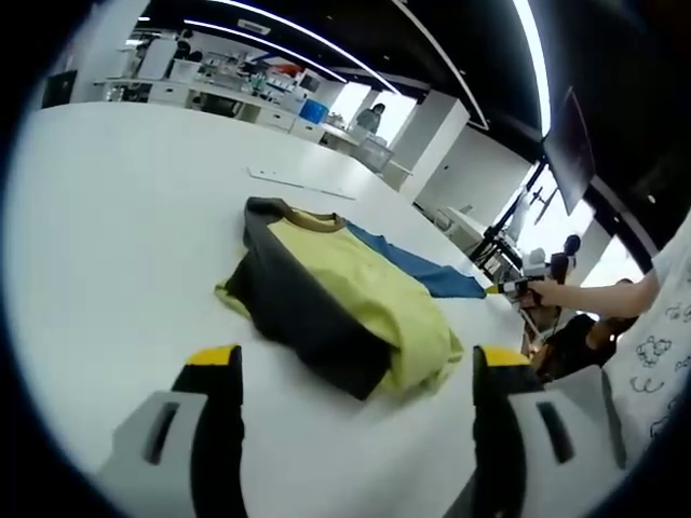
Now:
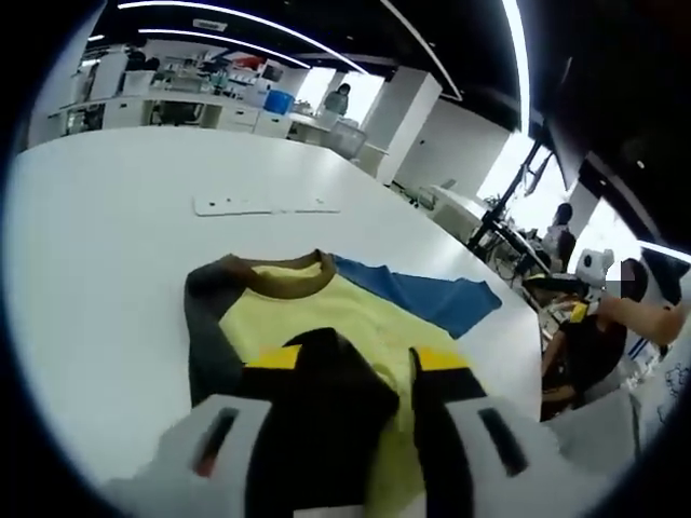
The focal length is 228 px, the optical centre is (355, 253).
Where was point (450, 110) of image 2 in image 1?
[477, 138]
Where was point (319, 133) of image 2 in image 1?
[348, 146]
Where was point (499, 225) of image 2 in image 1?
[496, 237]
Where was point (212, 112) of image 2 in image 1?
[250, 112]
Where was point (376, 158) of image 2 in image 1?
[400, 176]
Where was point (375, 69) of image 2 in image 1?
[407, 91]
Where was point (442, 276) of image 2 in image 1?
[432, 260]
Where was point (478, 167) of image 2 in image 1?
[498, 197]
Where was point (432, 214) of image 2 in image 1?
[445, 233]
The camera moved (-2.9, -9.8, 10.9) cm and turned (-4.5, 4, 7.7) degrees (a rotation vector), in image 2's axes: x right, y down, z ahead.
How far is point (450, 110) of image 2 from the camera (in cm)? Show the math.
Match in image 1: (477, 138)
Lens distortion: too large to triangulate
Depth ≈ 415.6 cm
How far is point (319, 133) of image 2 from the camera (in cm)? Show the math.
Match in image 1: (348, 146)
Lens distortion: too large to triangulate
Depth ≈ 269.7 cm
